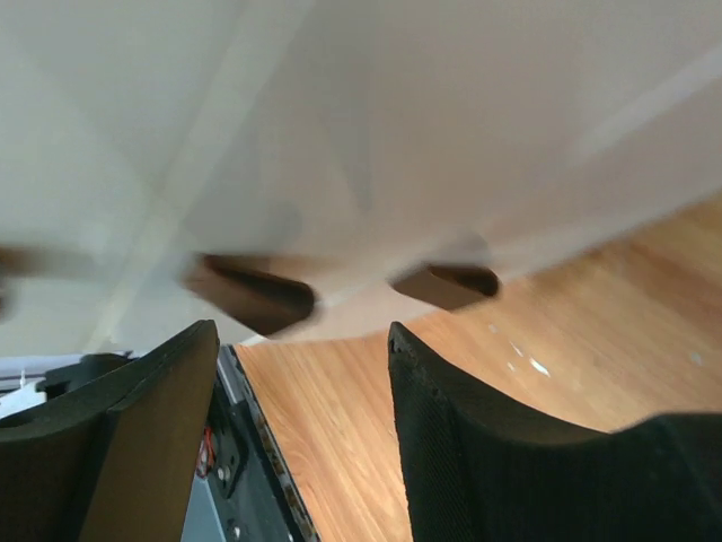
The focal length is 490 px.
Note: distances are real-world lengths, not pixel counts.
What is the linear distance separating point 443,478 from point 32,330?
131mm

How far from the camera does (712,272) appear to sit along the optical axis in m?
0.154

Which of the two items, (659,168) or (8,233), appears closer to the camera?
(8,233)

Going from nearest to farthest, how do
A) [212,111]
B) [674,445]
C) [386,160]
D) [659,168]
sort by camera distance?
[674,445], [212,111], [386,160], [659,168]

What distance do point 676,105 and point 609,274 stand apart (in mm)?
90

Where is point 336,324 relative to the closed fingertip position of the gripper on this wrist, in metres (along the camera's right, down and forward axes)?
(0.008, 0.006, 0.079)

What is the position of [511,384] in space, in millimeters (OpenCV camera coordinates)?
(63, 48, 210)

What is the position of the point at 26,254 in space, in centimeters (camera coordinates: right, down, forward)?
(-7.2, -0.4, 9.7)

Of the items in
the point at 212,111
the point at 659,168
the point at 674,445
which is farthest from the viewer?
the point at 659,168

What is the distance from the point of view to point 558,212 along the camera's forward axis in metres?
0.140

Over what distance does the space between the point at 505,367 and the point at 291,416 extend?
0.203 metres

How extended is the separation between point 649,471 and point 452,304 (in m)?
0.151

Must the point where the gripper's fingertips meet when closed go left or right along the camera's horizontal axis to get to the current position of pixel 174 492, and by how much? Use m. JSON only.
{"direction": "left", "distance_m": 0.021}

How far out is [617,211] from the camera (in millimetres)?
150

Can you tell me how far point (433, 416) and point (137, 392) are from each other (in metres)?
0.054

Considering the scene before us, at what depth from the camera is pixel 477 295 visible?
178mm

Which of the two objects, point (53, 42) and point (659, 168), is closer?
point (53, 42)

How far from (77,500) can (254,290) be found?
0.232 feet

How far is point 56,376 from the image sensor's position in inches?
15.89

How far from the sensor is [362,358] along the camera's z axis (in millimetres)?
294

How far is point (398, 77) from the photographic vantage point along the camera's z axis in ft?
0.242

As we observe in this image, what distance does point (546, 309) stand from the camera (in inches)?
7.80

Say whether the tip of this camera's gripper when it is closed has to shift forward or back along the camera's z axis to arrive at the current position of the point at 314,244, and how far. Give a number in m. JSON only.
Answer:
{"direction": "back", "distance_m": 0.022}

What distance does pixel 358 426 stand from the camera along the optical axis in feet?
0.976

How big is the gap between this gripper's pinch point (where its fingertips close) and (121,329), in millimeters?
65

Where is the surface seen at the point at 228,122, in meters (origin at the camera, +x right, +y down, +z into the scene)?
(-0.021, -0.023, 0.075)

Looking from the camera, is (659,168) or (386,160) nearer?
(386,160)
